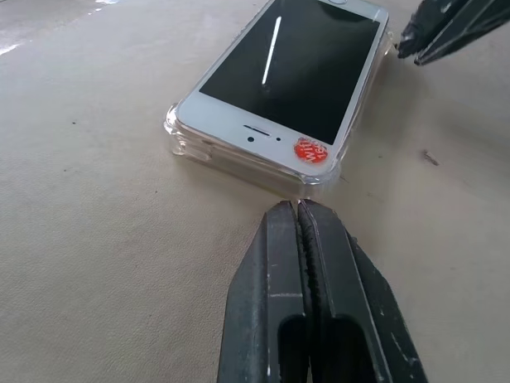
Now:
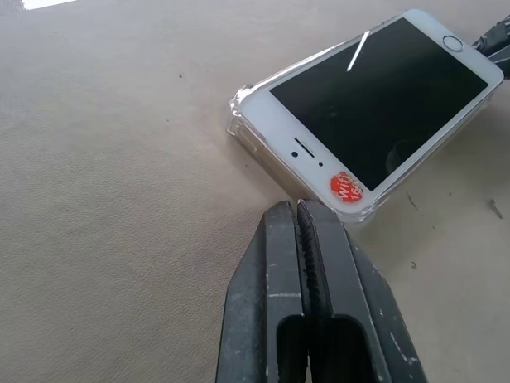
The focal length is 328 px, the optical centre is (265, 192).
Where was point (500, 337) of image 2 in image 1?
[479, 265]
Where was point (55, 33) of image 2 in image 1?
out of view
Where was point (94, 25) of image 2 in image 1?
out of view
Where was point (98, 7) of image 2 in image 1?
out of view
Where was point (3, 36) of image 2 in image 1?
out of view
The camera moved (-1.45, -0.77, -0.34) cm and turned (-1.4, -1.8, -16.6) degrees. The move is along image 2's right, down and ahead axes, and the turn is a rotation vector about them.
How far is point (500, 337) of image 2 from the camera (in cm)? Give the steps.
Same point in image 1: (479, 265)
Lens distortion: small
With the camera's turn undone = (479, 265) rotated by (1.4, 1.8, 16.6) degrees = (463, 318)
Disparity in x = 463 − 500 = -37 px
Pixels from centre = 463 − 265 = 198 px
Depth = (focal length × move right − pixels from centre × move ahead) / disparity = (328 × (-1.45) − 198 × (-0.34)) / (-37) = (-475.6 − (-67.32)) / (-37) = -408.28 / (-37) = 11.0 cm
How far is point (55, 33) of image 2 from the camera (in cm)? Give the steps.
Same point in image 1: out of view, so can't triangulate
Depth by eye ≈ 11.9 cm
